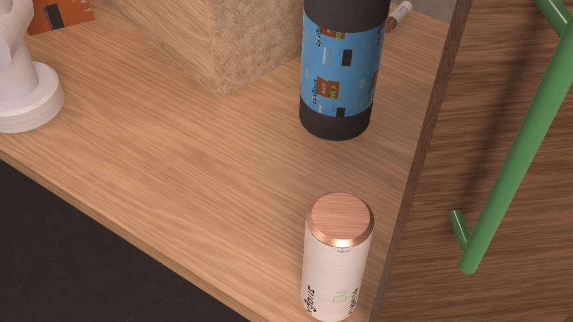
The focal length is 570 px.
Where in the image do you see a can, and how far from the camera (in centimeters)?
[335, 254], 43.1 centimeters

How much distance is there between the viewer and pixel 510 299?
441mm

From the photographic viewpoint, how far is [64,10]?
798 millimetres

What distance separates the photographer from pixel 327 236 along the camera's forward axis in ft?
1.392

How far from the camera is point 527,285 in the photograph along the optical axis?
0.426 meters

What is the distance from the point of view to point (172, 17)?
700mm

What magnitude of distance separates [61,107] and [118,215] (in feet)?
0.618

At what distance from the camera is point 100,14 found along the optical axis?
0.839 m

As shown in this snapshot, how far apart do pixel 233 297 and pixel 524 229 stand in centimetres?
28.2

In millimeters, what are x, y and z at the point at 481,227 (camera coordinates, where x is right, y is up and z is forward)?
(101, -34, 293)

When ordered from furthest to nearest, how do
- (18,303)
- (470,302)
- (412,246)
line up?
(18,303)
(470,302)
(412,246)

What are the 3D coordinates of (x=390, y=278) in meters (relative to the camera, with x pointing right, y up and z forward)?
(0.072, -0.081, 0.392)

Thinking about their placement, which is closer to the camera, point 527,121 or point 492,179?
point 527,121

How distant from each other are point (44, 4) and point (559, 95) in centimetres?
73.4

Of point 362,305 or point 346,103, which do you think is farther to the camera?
point 346,103

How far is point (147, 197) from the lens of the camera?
615 millimetres

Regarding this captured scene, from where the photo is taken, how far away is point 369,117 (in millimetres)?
678

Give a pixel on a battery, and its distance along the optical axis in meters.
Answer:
(398, 15), 0.817 meters

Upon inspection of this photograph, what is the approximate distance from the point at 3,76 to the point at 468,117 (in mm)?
546
